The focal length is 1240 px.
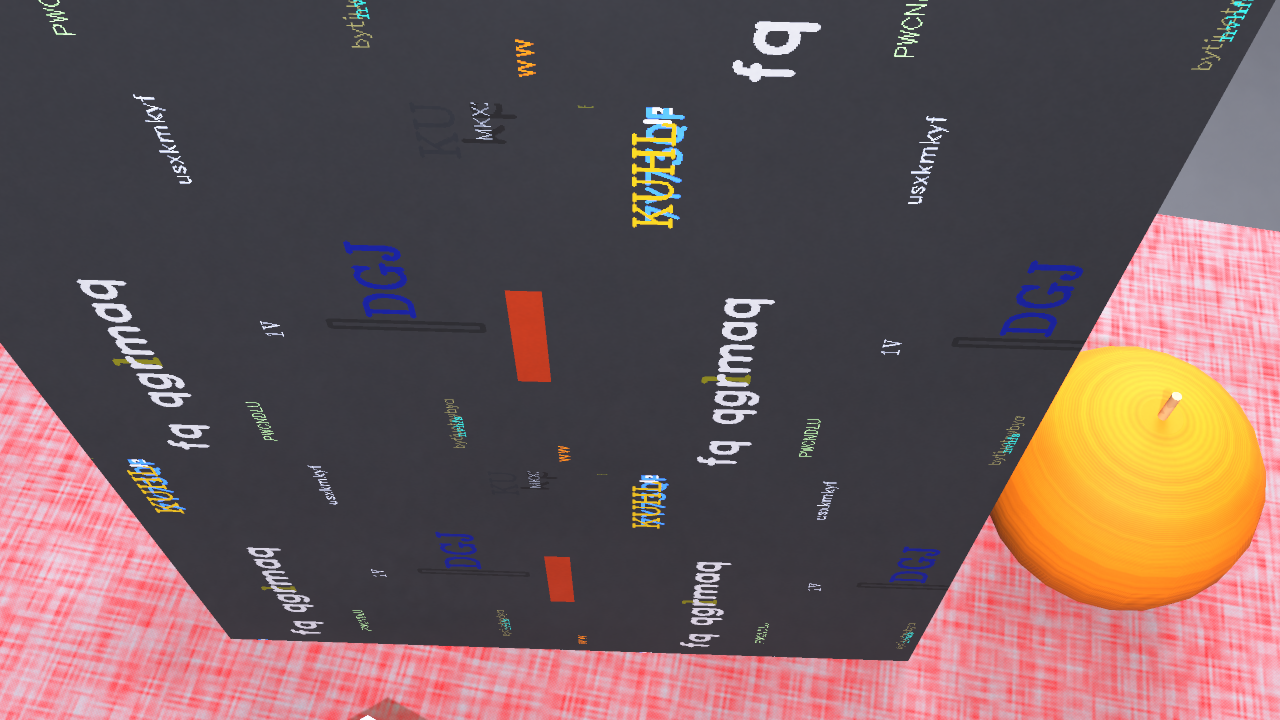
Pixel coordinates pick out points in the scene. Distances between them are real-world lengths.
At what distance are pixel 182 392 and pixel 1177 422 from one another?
24.2 cm

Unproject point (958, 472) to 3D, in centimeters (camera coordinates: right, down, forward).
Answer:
(6.6, 2.3, 25.9)

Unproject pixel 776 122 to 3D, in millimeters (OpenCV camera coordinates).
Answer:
(19, -33, 174)

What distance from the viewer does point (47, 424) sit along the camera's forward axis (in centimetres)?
39.9

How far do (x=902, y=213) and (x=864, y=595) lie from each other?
0.501ft

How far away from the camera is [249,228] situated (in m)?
0.20

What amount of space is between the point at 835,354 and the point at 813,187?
46 mm

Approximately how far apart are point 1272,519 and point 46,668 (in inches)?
14.47

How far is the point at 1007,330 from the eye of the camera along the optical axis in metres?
0.21

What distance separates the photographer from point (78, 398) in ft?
0.80

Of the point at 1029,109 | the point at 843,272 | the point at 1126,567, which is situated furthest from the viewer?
the point at 1126,567

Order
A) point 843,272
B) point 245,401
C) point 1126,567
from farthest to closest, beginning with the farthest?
point 1126,567, point 245,401, point 843,272

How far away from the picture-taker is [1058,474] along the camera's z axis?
12.83 inches

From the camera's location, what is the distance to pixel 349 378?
0.23 m

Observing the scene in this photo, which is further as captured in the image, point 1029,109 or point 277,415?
point 277,415

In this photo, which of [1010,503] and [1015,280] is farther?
[1010,503]

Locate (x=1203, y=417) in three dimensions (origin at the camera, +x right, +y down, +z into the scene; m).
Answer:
(0.147, 0.015, 0.324)

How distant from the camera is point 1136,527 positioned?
0.32m

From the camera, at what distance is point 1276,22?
1.49m

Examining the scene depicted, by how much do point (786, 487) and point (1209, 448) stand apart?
4.98 inches

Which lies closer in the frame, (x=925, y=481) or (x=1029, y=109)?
(x=1029, y=109)

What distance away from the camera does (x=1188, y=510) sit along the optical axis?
316 mm

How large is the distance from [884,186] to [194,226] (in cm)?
10.8
